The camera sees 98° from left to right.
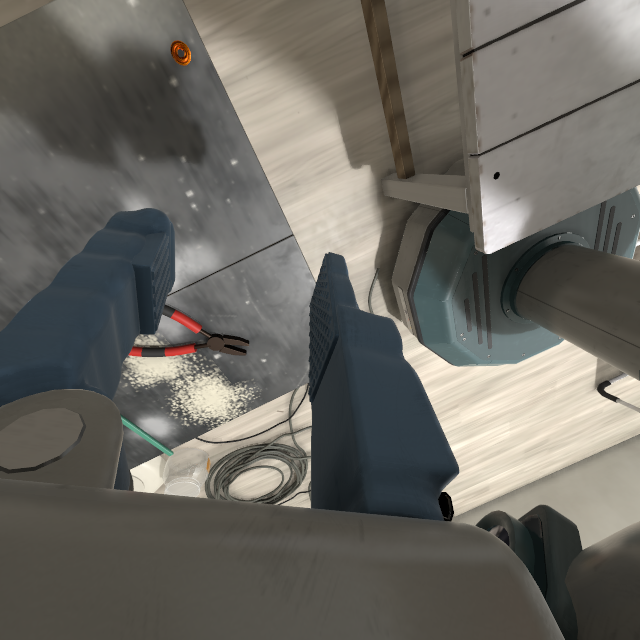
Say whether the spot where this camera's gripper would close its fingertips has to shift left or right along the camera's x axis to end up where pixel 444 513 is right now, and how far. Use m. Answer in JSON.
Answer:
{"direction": "right", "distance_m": 0.026}

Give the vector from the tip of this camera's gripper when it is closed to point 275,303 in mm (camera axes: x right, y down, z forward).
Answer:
(-58, -1, 232)

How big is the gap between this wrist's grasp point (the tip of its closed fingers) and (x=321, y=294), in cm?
2.9

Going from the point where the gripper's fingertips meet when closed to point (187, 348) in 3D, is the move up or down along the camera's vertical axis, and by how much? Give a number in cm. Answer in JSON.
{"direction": "down", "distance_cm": 5.9}

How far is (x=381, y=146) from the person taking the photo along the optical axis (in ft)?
1.877

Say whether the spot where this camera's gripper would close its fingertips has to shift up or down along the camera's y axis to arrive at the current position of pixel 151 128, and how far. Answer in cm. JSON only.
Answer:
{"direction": "up", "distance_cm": 16.1}

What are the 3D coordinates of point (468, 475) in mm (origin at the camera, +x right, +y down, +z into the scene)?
(717, 751, 1333)

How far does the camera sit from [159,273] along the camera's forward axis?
0.316ft

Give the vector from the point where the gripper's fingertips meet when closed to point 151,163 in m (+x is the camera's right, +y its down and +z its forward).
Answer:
(-0.166, -0.135, 0.132)

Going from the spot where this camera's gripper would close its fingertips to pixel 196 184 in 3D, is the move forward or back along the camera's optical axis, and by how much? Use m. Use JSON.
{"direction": "forward", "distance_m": 0.148}

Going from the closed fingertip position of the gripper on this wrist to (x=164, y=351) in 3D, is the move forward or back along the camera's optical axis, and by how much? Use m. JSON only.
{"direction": "forward", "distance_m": 0.220}

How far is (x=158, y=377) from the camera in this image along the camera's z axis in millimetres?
391

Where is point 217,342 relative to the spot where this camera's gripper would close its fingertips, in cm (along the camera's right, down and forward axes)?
(-13.6, 5.1, 23.0)

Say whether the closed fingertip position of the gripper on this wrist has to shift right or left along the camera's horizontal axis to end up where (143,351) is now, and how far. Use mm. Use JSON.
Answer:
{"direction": "left", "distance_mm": 226}

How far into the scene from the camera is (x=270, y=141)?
52.8cm

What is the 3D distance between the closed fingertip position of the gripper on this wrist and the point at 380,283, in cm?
61.0

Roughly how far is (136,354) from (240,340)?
0.427 feet

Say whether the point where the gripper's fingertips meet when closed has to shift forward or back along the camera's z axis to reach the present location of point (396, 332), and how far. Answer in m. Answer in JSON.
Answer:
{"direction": "back", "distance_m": 0.057}
